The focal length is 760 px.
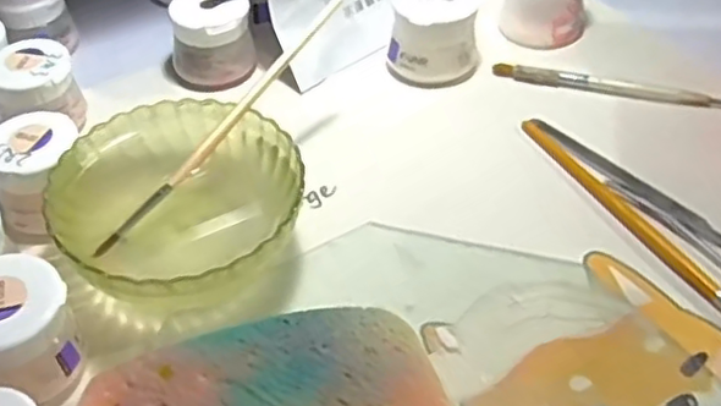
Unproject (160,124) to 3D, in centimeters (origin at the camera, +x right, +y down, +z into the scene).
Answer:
(-10.9, -4.3, 40.1)

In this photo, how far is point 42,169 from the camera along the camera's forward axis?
35.7 centimetres

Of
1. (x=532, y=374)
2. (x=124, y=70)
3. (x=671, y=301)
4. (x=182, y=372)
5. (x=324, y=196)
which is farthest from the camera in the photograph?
(x=124, y=70)

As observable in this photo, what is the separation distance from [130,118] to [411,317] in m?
0.18

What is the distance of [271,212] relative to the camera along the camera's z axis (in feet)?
1.26

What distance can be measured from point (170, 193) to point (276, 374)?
127 millimetres

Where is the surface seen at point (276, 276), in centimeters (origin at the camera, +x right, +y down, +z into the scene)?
(-4.2, 3.7, 37.4)

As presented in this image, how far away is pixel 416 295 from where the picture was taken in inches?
14.46

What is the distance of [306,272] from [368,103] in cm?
14.0

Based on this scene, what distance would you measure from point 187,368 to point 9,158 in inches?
6.09

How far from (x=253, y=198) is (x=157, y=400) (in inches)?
5.13

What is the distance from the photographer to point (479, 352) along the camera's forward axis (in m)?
0.35

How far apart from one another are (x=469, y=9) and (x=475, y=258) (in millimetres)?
164

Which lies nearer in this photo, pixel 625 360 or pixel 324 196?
pixel 625 360

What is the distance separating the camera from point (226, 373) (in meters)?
0.30

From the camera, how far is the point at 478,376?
341 millimetres

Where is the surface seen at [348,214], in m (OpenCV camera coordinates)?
(-0.007, 0.006, 0.407)

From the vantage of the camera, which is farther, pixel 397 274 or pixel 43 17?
pixel 43 17

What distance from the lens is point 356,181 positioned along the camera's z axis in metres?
0.43

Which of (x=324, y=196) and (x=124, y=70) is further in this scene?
(x=124, y=70)

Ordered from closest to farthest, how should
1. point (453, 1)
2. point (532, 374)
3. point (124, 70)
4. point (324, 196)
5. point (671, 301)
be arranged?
point (532, 374) → point (671, 301) → point (324, 196) → point (453, 1) → point (124, 70)

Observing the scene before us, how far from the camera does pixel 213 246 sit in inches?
14.70

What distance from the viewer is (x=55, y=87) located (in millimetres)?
420
